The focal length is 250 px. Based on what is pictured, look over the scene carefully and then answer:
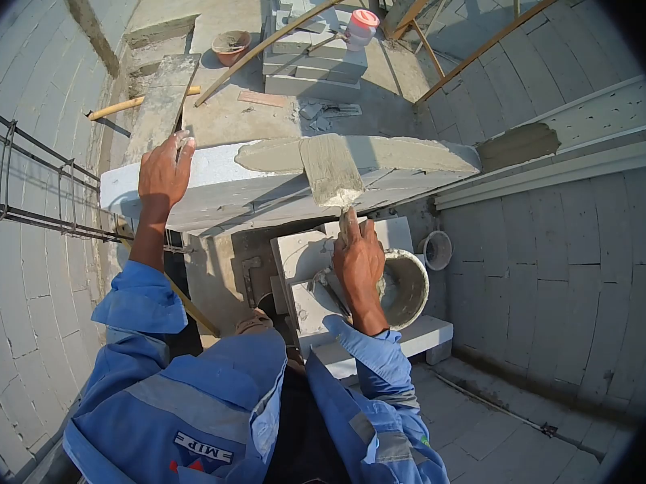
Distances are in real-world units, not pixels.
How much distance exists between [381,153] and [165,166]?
401 mm

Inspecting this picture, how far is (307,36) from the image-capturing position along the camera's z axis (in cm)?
96.0

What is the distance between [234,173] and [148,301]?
25.9 cm

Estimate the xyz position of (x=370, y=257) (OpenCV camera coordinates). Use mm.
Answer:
(82, 27, 421)

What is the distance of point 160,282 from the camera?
1.092 ft

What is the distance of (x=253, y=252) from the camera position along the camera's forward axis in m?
1.307

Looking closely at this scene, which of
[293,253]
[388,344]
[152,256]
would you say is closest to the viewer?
[152,256]

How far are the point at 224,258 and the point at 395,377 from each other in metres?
1.173

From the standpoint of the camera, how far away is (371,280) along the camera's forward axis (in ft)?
1.398

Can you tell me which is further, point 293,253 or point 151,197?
point 293,253

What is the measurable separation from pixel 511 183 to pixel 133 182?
1.522 m

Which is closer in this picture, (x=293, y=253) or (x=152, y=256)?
(x=152, y=256)

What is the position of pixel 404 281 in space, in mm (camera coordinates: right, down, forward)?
(320, 152, 930)

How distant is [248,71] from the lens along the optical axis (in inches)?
52.34

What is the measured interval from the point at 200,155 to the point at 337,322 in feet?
1.301

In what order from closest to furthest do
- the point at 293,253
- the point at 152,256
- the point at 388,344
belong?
the point at 152,256 → the point at 388,344 → the point at 293,253

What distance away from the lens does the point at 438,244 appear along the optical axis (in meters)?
1.611

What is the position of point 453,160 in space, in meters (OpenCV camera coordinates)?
(0.333, -0.206, 0.541)

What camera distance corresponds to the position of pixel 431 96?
1428mm

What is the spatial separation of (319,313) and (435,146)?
691 mm

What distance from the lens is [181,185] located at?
346 mm

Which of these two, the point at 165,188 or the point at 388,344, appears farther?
the point at 388,344

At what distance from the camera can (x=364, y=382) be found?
0.403m
